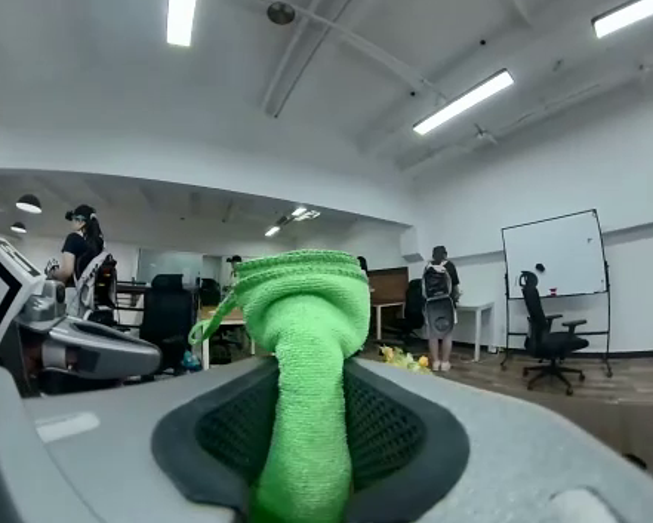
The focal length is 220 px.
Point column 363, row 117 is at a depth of 272.7 cm.
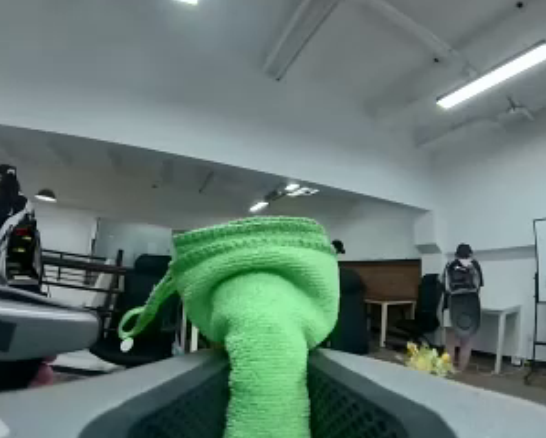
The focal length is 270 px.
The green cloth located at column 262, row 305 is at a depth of 9.2 cm.
